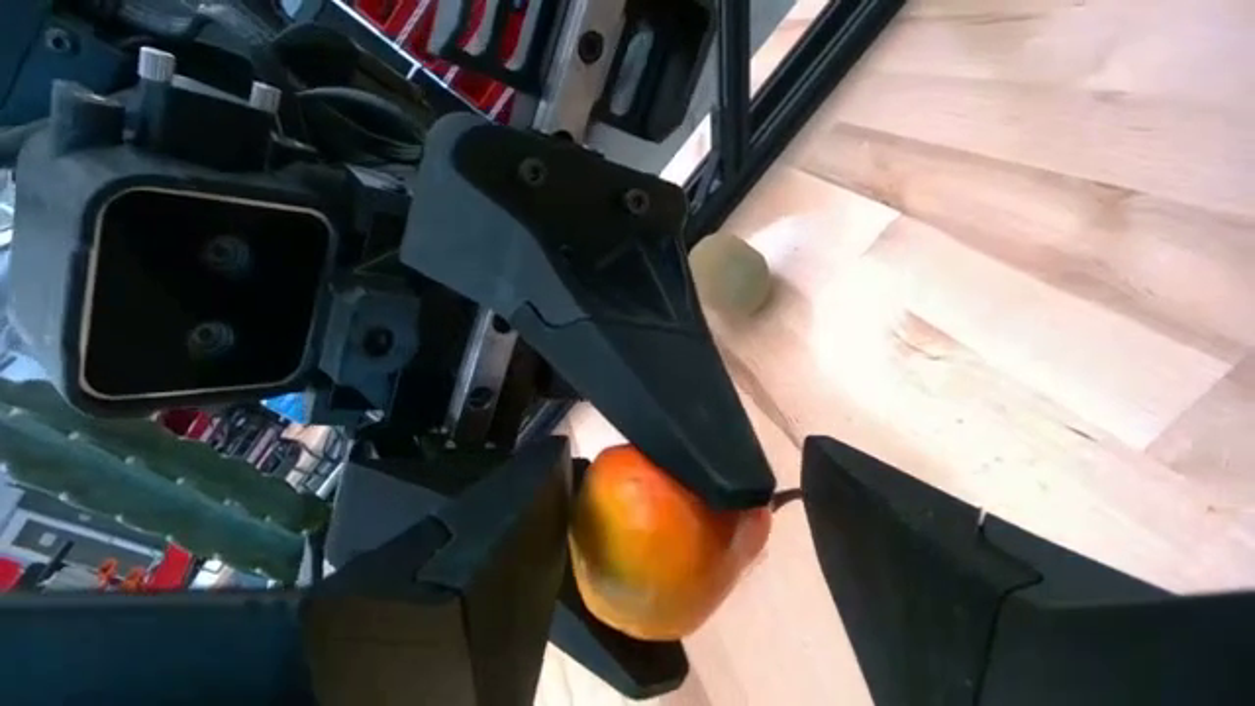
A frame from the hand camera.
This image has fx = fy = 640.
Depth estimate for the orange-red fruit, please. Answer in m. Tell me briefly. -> Somewhere near 0.091 m.
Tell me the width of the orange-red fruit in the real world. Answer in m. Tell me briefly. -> 0.026 m, roughly.
